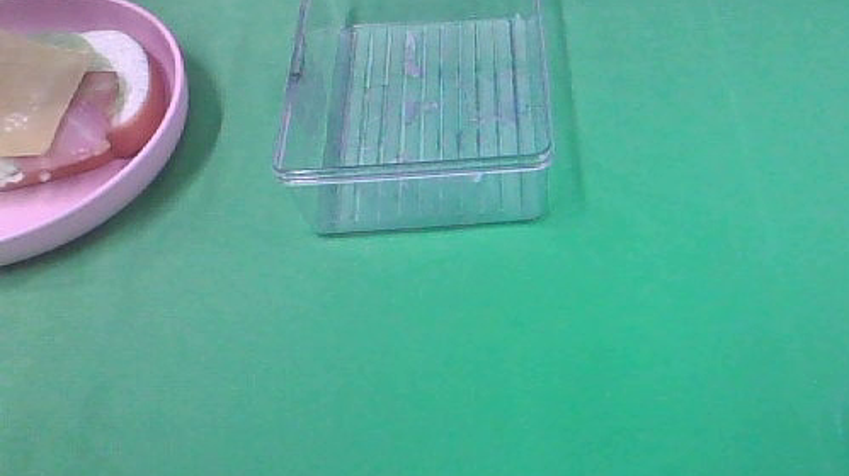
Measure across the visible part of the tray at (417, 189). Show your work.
Physical span ≈ 14.1 cm
Edge pixels: (286, 94), (550, 94)
Span in the image = 550 - 286 = 264 px
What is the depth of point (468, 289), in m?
0.413
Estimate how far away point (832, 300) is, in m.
0.406
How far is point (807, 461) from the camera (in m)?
0.360
